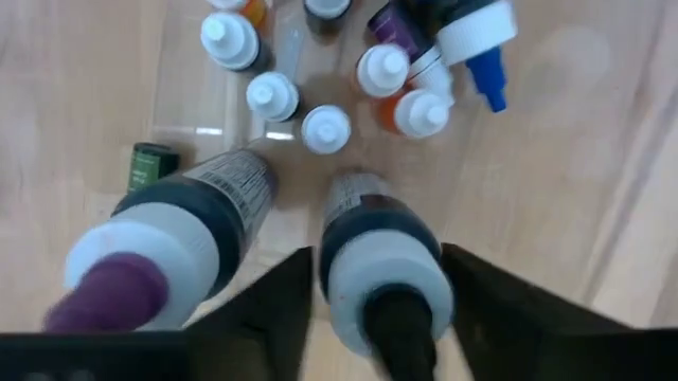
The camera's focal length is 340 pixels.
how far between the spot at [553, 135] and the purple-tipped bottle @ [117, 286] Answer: Approx. 17.8 centimetres
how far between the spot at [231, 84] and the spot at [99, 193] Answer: Approx. 8.3 centimetres
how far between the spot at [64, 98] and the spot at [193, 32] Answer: Approx. 6.5 centimetres
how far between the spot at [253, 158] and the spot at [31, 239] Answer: Approx. 12.2 centimetres
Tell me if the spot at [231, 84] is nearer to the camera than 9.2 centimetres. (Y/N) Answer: N
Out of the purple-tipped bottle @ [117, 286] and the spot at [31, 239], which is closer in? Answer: The purple-tipped bottle @ [117, 286]
